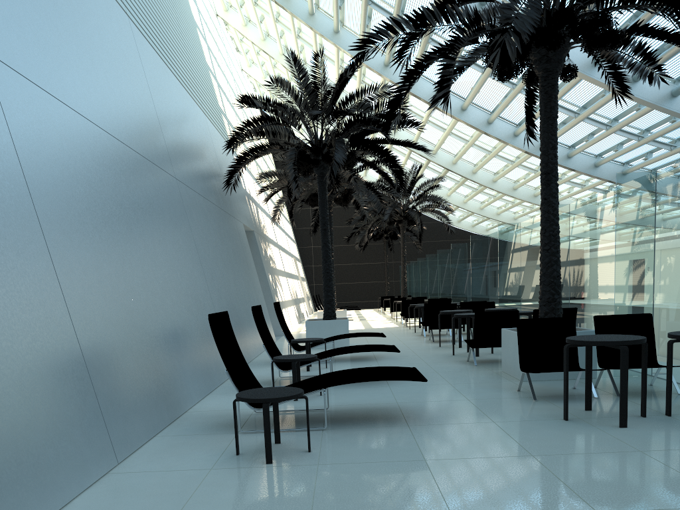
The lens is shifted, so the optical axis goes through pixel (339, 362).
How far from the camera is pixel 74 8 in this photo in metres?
6.57

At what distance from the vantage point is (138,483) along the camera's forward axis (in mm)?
4177

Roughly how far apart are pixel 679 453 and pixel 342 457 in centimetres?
253

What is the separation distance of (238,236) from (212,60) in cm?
813

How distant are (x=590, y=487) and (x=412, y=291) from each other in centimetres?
2689

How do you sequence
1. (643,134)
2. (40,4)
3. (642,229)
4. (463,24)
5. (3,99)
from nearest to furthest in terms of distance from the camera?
(3,99) → (40,4) → (463,24) → (642,229) → (643,134)

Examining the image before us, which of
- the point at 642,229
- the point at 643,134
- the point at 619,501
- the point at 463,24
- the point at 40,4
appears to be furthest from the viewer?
the point at 643,134

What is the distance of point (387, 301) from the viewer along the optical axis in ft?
102

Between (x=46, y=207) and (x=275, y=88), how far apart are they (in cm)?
837

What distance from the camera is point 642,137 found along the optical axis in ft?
53.0

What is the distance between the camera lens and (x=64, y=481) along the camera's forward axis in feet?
12.6

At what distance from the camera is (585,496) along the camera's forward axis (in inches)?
140

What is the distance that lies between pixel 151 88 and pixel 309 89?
13.8 ft

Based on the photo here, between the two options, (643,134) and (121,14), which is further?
(643,134)

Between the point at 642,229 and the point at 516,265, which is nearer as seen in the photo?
the point at 642,229

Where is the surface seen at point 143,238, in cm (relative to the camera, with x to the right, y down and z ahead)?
(-232, -146, 682)

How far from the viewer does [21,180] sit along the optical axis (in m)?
4.34

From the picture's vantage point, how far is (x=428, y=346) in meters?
12.7

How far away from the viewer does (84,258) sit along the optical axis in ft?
16.6

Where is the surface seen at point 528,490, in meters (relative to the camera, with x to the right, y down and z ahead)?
(1.20, 0.81, 3.69)

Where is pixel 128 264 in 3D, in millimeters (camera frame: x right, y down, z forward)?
(-2232, -1035, 6109)

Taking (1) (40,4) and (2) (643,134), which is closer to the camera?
(1) (40,4)

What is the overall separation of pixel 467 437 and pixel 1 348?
3594 mm
